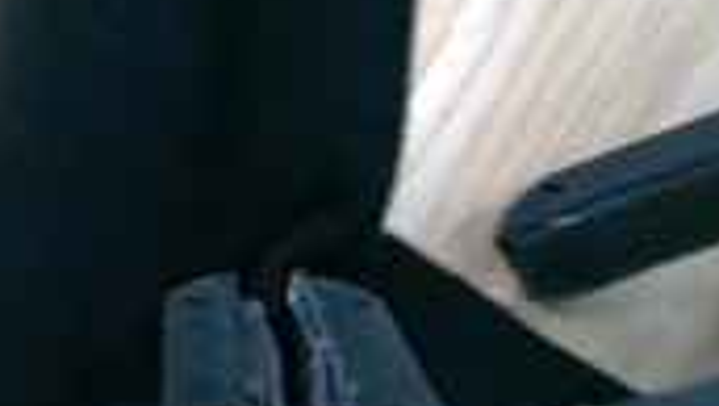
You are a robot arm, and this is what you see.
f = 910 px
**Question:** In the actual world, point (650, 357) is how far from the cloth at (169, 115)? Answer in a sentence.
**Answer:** The vector from point (650, 357) to the cloth at (169, 115) has a length of 0.102 metres.

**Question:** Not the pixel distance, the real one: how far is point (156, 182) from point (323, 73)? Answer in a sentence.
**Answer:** Measured point to point, point (156, 182) and point (323, 73) are 0.022 metres apart.

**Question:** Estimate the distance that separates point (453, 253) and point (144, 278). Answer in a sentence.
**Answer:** Going straight from point (453, 253) to point (144, 278) covers 0.083 metres.

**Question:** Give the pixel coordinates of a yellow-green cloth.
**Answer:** No yellow-green cloth in view, so I can't say.

